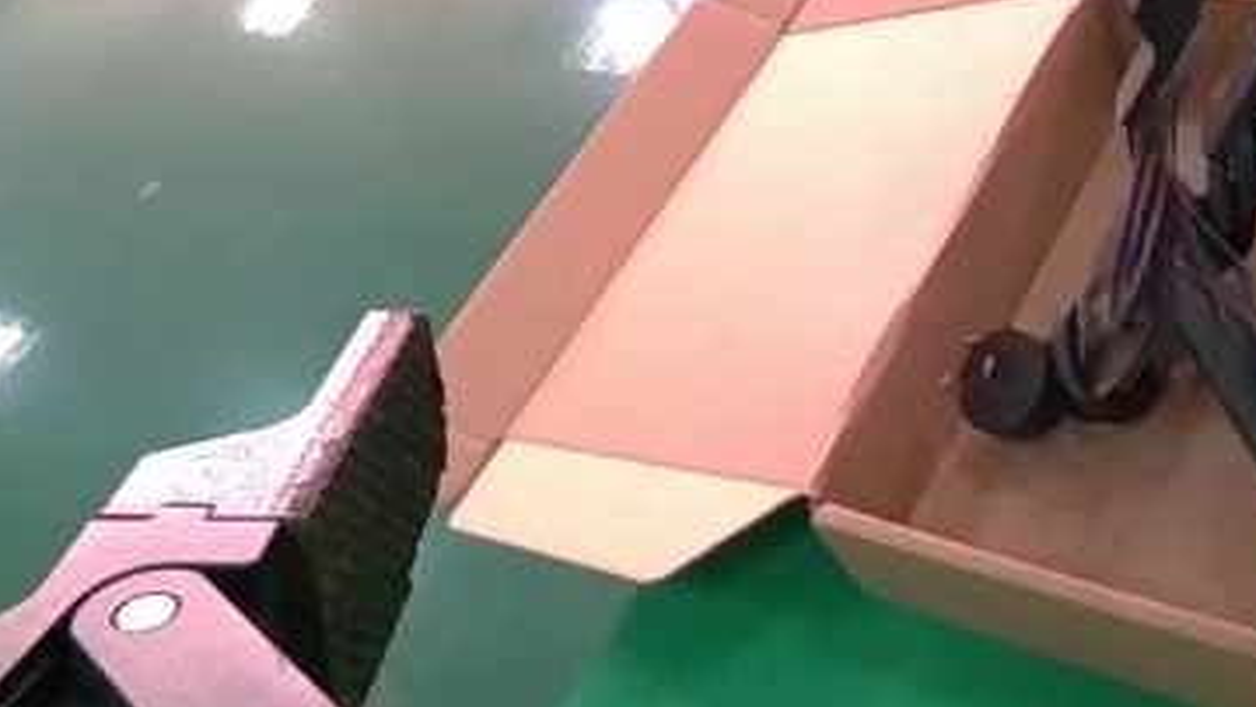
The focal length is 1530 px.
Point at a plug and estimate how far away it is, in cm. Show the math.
Position in the image: (998, 376)
Endpoints: (989, 332), (1024, 438)
Span in pixels = sqrt((1024 - 989)**2 + (438 - 332)**2) = 112 px
Real span ~ 3.7 cm
Distance from the camera = focal length * real span / span in pixels = 1530 * 3.7 / 112 = 50.5 cm
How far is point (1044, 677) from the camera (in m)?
0.467
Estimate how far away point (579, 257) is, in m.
0.640
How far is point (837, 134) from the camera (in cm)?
62.0
